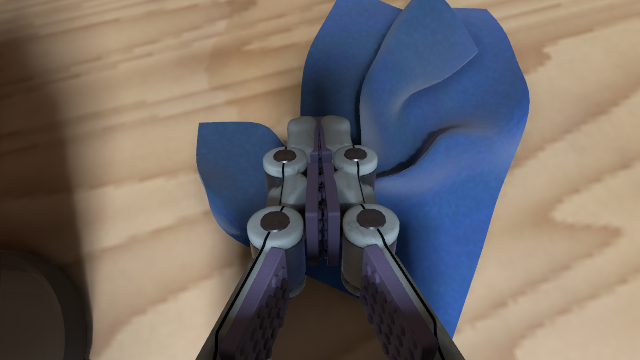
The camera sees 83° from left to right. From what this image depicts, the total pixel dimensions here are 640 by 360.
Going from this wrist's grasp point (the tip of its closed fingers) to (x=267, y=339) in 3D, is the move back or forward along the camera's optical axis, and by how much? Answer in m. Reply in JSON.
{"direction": "back", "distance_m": 0.056}

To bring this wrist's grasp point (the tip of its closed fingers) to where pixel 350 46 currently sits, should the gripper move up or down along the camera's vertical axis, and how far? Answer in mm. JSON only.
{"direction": "up", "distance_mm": 57}

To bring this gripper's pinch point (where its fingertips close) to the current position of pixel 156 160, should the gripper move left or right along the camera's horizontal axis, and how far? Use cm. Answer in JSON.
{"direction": "left", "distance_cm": 7.4}

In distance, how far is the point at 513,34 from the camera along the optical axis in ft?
0.58

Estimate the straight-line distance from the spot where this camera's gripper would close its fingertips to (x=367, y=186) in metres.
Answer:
0.03

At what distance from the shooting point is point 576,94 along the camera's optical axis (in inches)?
6.69

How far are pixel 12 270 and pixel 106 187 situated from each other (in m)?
0.05

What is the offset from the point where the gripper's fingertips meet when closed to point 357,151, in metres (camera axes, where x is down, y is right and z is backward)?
(-0.002, 0.013, 0.018)

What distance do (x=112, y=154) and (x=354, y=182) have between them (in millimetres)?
118

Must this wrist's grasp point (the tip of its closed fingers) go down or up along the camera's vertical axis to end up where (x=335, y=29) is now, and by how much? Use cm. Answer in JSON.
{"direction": "up", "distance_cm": 6.7}

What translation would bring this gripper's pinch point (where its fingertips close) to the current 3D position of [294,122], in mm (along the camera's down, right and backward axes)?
(-15, -10, -1)

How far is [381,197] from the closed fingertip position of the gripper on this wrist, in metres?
0.03

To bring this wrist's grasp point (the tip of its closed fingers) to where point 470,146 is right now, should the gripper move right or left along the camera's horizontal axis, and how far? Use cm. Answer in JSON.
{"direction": "right", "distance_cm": 6.0}

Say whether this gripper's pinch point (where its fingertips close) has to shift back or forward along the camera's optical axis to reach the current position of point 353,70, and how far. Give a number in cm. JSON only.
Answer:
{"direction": "forward", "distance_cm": 3.2}

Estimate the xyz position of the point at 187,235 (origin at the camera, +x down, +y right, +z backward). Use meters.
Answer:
(0.024, -0.057, -0.154)

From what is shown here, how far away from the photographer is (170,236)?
0.15 metres

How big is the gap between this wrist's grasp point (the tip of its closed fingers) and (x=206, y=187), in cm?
4.7

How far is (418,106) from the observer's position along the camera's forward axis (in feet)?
0.55

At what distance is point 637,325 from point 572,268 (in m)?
0.03

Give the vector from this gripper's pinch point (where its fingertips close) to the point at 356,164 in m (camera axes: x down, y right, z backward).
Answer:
(0.002, 0.012, 0.024)
